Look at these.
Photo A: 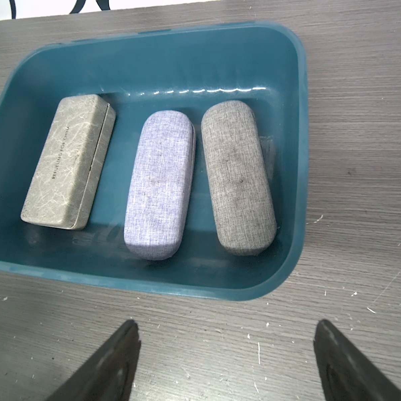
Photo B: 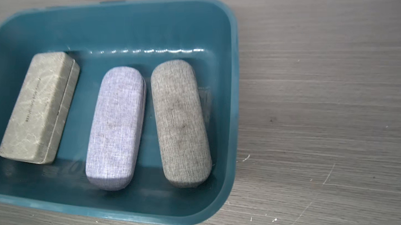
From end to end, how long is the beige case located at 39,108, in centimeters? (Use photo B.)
15.1cm.
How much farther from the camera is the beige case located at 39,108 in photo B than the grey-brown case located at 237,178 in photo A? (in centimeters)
3.6cm.
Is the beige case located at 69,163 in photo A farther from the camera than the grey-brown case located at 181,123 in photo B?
Yep.
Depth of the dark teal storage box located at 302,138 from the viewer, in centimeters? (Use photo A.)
17.8cm.
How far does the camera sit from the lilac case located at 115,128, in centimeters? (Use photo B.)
22.8cm.
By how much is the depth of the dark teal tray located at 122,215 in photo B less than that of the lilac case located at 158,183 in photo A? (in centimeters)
6.1cm.
